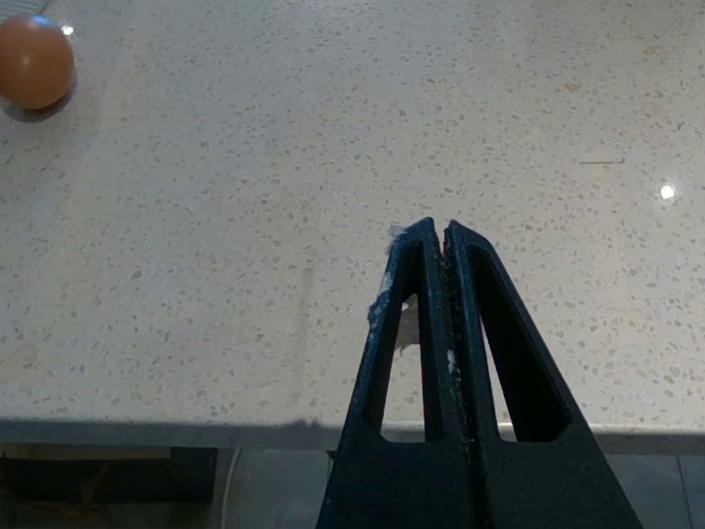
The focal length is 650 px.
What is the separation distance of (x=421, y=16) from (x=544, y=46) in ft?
0.27

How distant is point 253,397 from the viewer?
288 millimetres

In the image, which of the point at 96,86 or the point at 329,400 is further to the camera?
the point at 96,86

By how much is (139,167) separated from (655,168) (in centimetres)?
28.7

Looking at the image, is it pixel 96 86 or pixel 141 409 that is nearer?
pixel 141 409

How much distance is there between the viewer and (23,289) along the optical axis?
32.3cm

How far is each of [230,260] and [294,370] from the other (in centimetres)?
7.0

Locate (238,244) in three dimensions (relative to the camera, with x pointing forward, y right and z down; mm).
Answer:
(332, -59, -11)

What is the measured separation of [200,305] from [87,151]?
12.6cm

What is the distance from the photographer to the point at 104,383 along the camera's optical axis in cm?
29.5

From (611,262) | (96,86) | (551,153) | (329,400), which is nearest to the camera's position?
(329,400)

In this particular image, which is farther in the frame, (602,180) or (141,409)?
(602,180)

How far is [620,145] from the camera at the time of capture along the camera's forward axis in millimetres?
359

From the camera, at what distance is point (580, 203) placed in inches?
13.33

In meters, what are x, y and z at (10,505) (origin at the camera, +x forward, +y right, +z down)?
(1.083, -0.570, 0.402)

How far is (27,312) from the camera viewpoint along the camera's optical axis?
0.32 m

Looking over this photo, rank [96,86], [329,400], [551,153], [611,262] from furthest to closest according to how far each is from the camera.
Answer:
[96,86] > [551,153] > [611,262] > [329,400]

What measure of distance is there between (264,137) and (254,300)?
10.5 centimetres

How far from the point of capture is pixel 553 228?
0.33m

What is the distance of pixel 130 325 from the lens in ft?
1.02

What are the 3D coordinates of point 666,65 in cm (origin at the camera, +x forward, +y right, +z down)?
(39.4, 19.7, -12.5)

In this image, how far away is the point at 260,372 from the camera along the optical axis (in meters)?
0.29

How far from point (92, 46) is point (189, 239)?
0.17 metres
